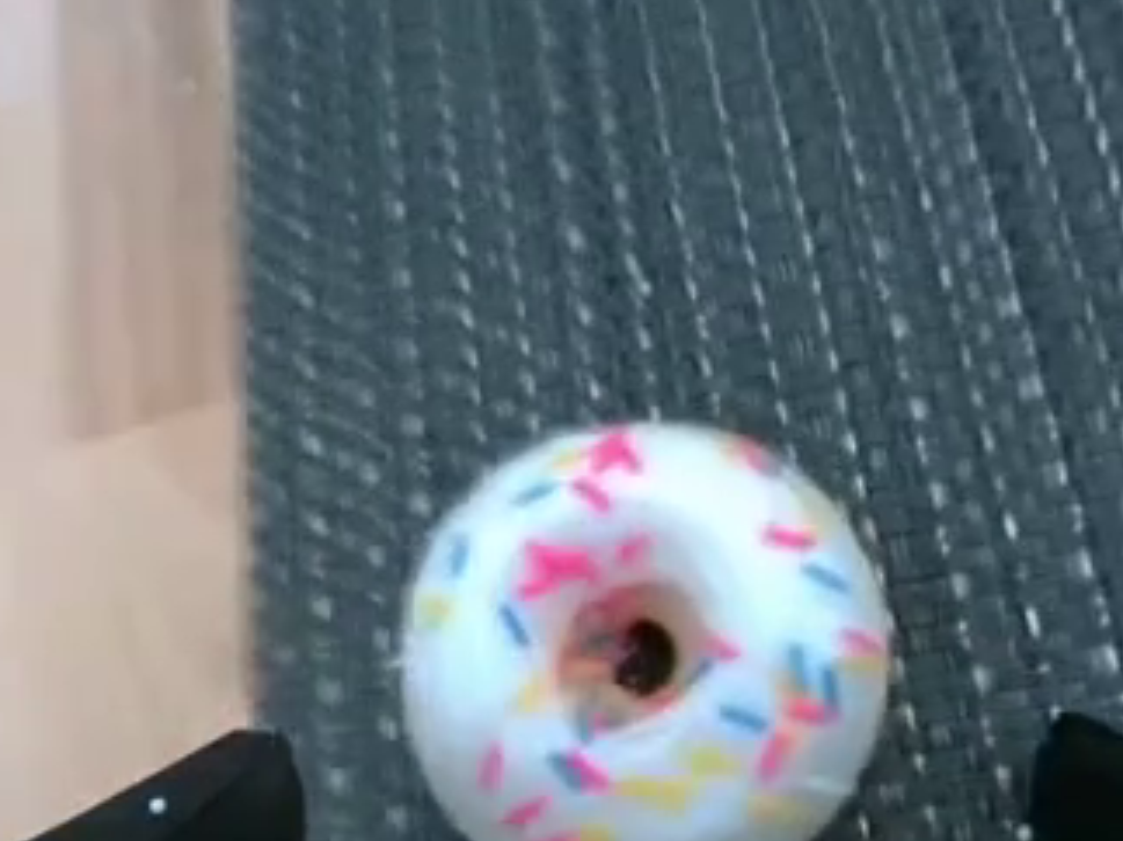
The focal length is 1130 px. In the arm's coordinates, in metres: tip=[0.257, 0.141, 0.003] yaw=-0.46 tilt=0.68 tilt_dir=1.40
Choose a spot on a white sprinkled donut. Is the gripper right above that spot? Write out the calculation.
White sprinkled donut: pixel (648, 662)
Going straight down, the gripper lands at: (666, 758)
Offset right in the image ≈ -0.001 m
Offset up in the image ≈ 0.009 m
Image right, in the arm's axes = (cos(yaw), sin(yaw)) = (cos(-0.46), sin(-0.46)) = (0.896, -0.444)
Image up, in the arm's axes = (-sin(yaw), cos(yaw)) = (0.444, 0.896)
Move = offset right · image right + offset up · image up = -0.001 · (0.896, -0.444) + 0.009 · (0.444, 0.896) = (0.003, 0.009) m
New position = tip + move = (0.257, 0.141) + (0.003, 0.009) = (0.260, 0.150) m
Distance to move = √(0.003² + 0.009²) = 0.009 m
Lined up (within 0.02 m)? 0.009 < 0.02, so yes
